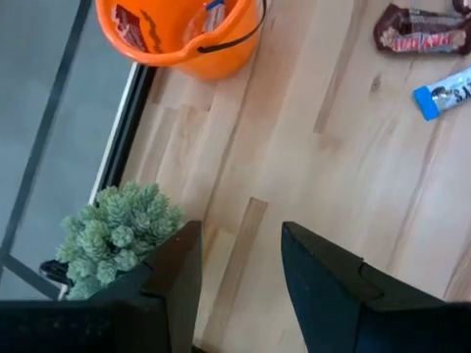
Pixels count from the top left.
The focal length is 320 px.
lateral move to align with the fuzzy grey-green plant at 118,230: 0.10 m left
fingertip plane to the fuzzy grey-green plant at 118,230: 0.16 m
